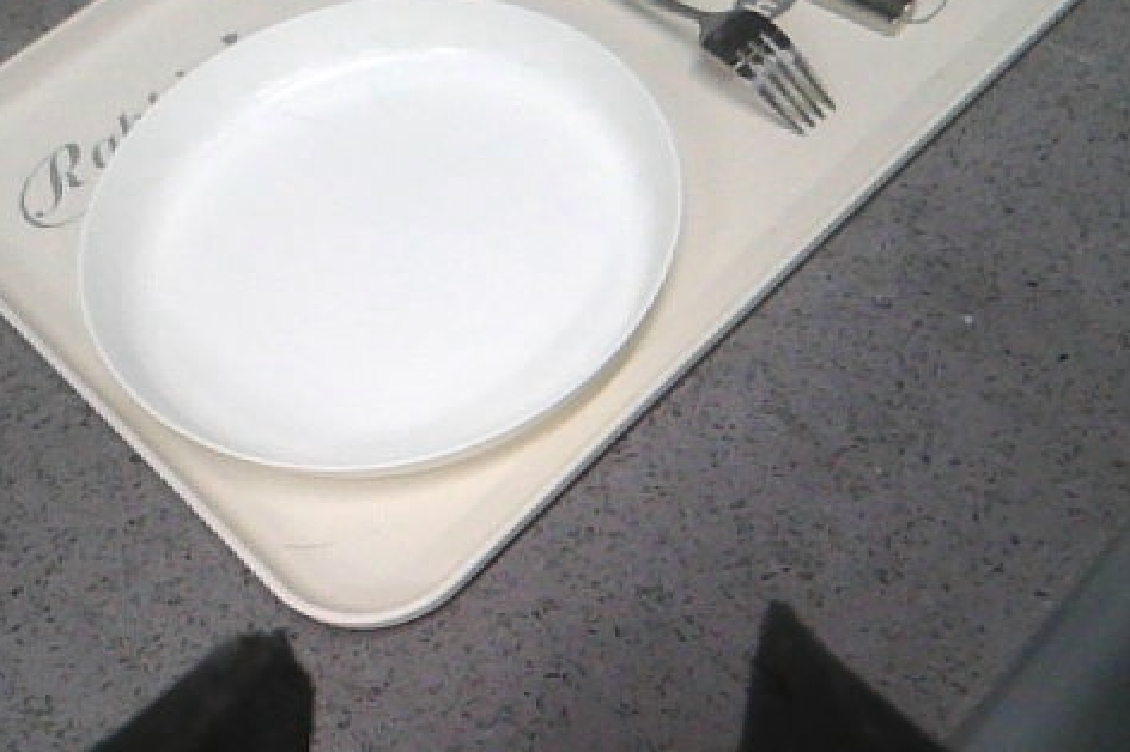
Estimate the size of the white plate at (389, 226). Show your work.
Real size ≈ 18.2 cm
Edge pixels: (82, 234), (676, 234)
Apparent size = 676 - 82 = 594 px
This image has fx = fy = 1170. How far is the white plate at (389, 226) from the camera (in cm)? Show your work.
Distance = focal length · real size / apparent size = 1170 · 18.2 / 594 = 35.8 cm
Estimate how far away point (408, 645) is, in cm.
30.7
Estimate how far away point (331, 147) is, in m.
0.393
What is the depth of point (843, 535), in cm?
30.8
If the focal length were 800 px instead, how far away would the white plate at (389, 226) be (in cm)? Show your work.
Distance = focal length · real size / apparent size = 800 · 18.2 / 594 = 24.5 cm
